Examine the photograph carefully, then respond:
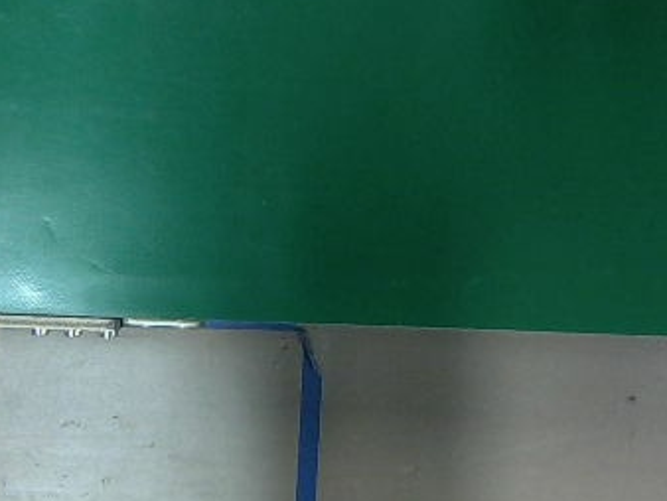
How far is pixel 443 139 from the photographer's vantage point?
37.5cm

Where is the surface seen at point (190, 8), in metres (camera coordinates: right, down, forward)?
(-0.057, -0.096, 0.362)

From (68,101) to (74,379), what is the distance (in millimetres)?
147

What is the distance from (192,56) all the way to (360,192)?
86 mm

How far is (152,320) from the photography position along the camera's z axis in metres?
0.373

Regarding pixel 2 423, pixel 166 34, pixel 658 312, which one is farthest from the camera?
pixel 2 423

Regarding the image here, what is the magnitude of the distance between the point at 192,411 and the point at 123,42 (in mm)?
183

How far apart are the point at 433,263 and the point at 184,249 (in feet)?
0.335

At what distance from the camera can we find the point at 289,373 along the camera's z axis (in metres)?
0.449

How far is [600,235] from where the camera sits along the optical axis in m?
0.383

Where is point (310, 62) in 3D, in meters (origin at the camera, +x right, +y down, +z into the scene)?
(-0.009, -0.075, 0.368)

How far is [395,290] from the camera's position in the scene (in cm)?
37.8

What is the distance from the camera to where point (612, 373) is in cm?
46.4

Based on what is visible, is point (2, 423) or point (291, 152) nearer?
point (291, 152)

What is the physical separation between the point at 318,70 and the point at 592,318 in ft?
0.500

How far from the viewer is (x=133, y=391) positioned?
0.442 meters

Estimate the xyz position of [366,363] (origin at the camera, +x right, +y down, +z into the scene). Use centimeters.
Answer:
(1.6, 5.6, 45.2)

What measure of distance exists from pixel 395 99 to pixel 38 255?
158 millimetres

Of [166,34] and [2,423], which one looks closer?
[166,34]

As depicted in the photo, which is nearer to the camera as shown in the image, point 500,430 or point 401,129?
point 401,129

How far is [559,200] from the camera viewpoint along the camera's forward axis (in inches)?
15.00

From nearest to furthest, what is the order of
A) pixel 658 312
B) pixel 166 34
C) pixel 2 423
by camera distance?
pixel 166 34 → pixel 658 312 → pixel 2 423

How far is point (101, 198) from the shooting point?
14.41 inches
